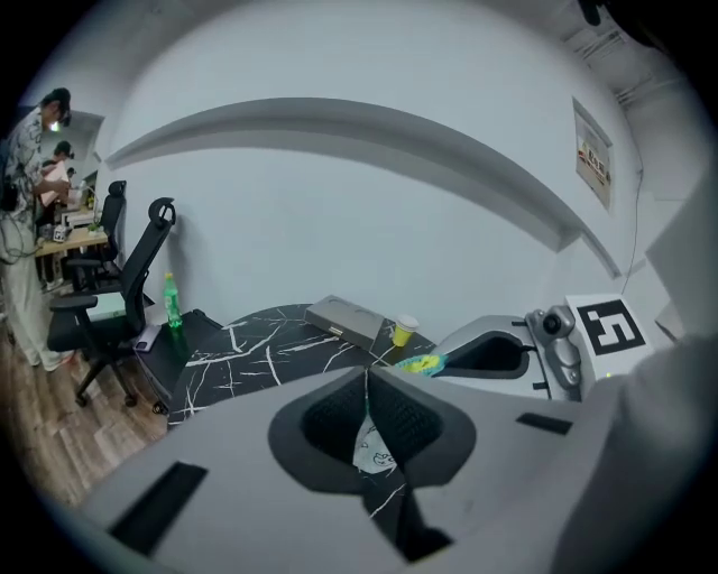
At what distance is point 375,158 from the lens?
1.897 feet

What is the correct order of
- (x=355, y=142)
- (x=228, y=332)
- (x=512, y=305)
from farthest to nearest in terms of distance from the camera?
1. (x=512, y=305)
2. (x=355, y=142)
3. (x=228, y=332)

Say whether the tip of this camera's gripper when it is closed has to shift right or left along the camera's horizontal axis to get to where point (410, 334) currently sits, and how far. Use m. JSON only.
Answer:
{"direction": "right", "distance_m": 0.158}

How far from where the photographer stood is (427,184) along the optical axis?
58.6cm

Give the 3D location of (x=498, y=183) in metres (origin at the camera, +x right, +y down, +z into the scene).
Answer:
(0.595, -0.445, 0.546)

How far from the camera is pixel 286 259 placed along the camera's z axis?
714 mm

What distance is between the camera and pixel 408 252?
25.99 inches

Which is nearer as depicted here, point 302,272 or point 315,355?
point 315,355

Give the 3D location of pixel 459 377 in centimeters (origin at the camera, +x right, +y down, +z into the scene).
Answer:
(7.4, 6.9, 10.8)

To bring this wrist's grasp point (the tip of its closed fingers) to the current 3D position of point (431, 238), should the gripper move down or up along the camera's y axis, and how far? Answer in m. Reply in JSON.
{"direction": "up", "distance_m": 0.245}

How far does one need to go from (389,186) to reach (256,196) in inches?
23.46

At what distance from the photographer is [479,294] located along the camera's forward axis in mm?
675

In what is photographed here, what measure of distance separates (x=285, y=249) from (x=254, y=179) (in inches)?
14.79

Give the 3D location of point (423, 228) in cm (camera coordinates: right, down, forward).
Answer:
(24.7, -23.0, 63.1)

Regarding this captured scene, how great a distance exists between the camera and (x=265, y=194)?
64.8 cm

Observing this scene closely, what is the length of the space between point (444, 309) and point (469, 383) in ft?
2.20

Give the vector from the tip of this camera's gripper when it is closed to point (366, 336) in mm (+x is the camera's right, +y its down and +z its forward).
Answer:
(7, 97, 375)

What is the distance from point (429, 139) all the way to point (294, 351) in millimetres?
851

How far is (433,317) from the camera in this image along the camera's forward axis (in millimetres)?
719

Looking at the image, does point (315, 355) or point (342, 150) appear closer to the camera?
point (315, 355)

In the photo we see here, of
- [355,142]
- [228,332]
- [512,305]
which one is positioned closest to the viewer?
[228,332]

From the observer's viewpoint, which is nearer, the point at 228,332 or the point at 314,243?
the point at 228,332

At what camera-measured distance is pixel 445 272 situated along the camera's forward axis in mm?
666

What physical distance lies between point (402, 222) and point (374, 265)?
20.4 cm

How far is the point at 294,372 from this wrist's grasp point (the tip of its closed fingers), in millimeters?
313

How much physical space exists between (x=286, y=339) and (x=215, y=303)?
30.41 inches

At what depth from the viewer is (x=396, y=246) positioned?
0.66 m
